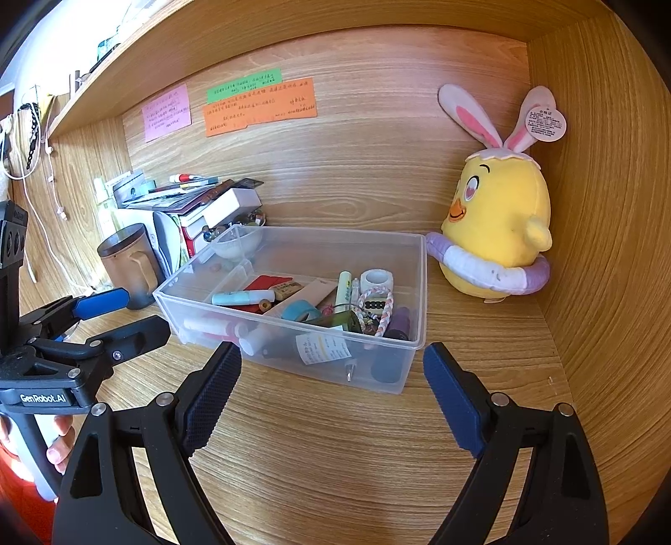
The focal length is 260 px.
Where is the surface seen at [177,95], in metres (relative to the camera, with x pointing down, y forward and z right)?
(-0.343, 0.330, -0.287)

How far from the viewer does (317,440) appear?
174 millimetres

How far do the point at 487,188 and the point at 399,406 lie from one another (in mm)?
221

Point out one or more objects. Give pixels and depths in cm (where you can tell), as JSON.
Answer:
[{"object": "brown lidded mug", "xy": [126, 259], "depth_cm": 28.3}, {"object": "braided bracelet", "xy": [386, 310]}, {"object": "yellow chick plush", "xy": [498, 226], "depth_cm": 20.7}, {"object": "clear plastic bin", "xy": [413, 277]}]

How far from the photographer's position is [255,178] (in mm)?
409

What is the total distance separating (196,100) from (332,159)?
0.924 ft

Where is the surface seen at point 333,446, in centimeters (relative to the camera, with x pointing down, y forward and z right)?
(12.9, 16.9, 0.2)

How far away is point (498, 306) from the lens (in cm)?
27.0

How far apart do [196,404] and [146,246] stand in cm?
35.7

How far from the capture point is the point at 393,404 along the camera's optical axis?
0.195m

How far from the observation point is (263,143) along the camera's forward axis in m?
0.369

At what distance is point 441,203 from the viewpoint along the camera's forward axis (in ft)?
1.169

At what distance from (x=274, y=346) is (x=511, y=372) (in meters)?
0.227

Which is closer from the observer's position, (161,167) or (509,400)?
(509,400)

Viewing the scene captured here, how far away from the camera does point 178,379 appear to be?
227 millimetres

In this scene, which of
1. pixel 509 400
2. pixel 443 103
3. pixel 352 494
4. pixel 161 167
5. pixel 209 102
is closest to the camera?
pixel 509 400

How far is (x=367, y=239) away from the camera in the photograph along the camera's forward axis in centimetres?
29.8

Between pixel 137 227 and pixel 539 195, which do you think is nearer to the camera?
pixel 539 195
